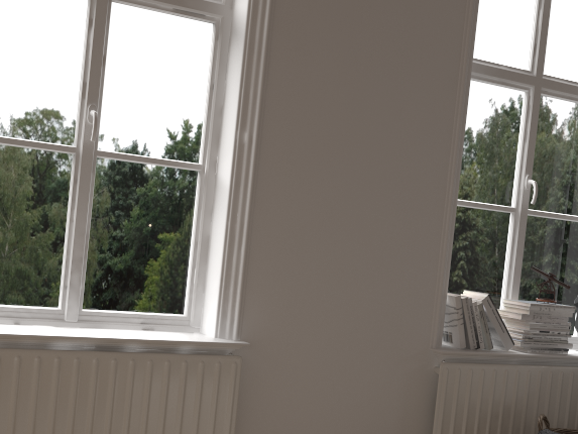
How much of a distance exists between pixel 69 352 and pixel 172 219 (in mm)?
729

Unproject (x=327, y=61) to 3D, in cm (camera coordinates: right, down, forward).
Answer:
(15, -62, 361)

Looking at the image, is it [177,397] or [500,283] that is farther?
[500,283]

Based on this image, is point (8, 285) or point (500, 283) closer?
point (8, 285)

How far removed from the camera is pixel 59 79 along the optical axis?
130 inches

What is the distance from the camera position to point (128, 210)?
3.44 metres

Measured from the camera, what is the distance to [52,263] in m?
3.30

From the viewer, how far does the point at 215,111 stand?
3.57m

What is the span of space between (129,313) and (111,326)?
9 cm

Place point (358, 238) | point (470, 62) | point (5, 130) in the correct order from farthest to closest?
point (470, 62)
point (358, 238)
point (5, 130)

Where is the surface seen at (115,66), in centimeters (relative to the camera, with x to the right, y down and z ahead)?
(-66, -57, 340)

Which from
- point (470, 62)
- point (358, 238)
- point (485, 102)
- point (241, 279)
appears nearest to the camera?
point (241, 279)

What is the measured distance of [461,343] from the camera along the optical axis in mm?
3967

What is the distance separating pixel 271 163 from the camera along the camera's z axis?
3.50 metres

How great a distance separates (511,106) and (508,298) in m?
0.92

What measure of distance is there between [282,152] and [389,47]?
0.67 metres

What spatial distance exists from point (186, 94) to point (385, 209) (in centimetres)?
96

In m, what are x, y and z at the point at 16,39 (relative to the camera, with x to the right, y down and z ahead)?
(-0.98, -0.64, 3.22)

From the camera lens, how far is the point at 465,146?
4229 mm

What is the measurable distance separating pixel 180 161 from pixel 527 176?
179 centimetres

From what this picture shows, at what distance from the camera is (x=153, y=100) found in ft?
11.4

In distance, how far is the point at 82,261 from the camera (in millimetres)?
3321

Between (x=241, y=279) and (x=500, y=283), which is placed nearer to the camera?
(x=241, y=279)
